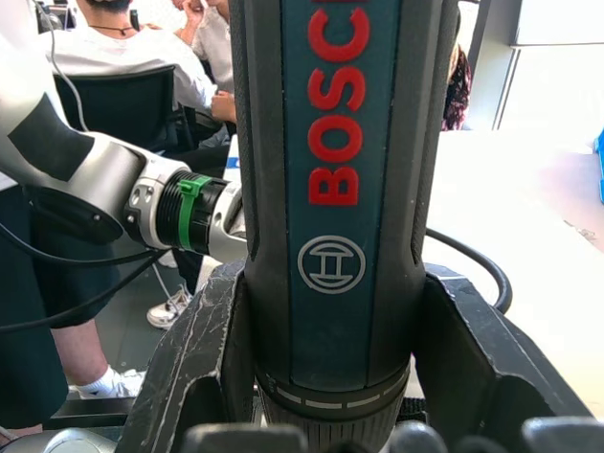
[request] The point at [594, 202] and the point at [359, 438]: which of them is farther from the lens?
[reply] point at [594, 202]
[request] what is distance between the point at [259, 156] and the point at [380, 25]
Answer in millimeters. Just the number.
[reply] 27
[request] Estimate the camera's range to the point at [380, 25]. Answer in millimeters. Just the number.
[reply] 55
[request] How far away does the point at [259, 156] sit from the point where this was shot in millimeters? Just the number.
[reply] 63
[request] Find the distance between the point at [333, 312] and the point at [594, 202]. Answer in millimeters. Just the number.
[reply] 518
